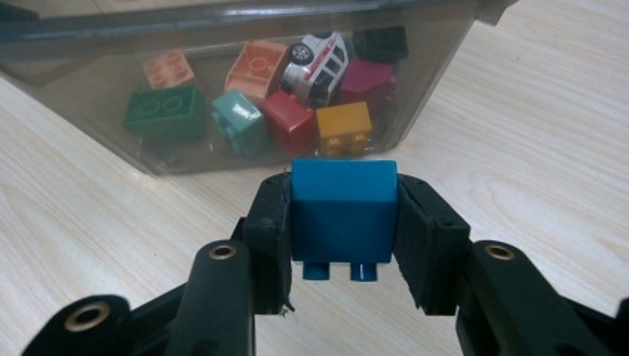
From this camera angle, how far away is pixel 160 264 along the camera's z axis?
19.6 cm

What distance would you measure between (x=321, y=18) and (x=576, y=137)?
0.741ft

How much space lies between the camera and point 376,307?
0.18 meters

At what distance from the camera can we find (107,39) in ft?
0.34

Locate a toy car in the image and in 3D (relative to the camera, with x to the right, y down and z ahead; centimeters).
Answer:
(319,61), at (0.2, -4.9, 13.5)

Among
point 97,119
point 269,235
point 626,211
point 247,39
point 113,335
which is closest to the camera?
point 113,335

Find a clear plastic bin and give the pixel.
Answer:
[67, 51]

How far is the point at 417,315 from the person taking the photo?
17.9 cm

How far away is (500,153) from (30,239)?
319 mm

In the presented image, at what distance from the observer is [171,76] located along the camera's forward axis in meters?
0.13

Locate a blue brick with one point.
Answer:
(341,212)

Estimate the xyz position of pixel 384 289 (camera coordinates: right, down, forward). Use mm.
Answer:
(41, 65, 185)

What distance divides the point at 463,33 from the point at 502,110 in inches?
5.22

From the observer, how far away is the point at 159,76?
5.20 inches

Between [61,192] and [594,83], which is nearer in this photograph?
[61,192]

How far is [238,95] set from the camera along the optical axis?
0.15 meters

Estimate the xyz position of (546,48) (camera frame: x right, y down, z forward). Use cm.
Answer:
(19.8, -11.0, 27.2)

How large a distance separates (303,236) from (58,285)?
0.602 feet

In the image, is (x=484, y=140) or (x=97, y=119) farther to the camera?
(x=484, y=140)

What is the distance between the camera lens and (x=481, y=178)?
0.711ft
